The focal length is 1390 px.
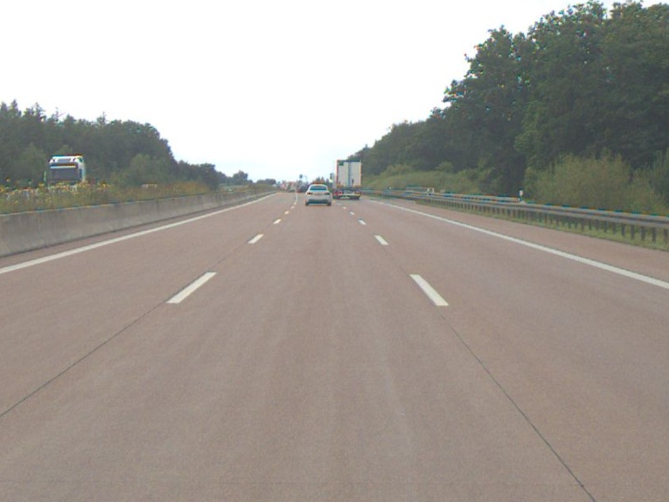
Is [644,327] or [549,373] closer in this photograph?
[549,373]

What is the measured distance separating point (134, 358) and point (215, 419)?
3308 mm

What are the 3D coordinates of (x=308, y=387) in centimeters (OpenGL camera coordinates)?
(-20, -98, -1058)

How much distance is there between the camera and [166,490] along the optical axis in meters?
7.08

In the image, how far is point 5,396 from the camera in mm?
9955

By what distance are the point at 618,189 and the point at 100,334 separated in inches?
2025

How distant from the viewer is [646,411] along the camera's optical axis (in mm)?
9584

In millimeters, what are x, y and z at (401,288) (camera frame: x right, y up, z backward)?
(992, -517, -20500)

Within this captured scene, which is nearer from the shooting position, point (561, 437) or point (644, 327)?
point (561, 437)

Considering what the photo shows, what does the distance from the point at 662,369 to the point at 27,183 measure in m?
24.9

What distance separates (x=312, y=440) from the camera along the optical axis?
8.43m

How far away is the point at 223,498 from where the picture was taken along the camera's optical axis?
6.91 m

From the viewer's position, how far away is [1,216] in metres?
28.8

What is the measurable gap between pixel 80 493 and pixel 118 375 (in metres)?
4.18

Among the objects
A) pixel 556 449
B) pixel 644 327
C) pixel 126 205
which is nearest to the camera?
pixel 556 449

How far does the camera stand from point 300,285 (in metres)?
20.8

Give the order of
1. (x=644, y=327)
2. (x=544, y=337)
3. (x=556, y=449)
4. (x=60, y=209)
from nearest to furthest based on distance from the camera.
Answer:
(x=556, y=449) → (x=544, y=337) → (x=644, y=327) → (x=60, y=209)

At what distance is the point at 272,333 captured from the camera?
14.3 metres

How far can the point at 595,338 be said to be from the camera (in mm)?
14116

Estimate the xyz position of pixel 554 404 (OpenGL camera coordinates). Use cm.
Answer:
(155, -103, -981)

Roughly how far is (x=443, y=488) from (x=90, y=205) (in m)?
34.6

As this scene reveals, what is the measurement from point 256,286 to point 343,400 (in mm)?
10750

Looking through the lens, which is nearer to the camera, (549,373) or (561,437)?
(561,437)
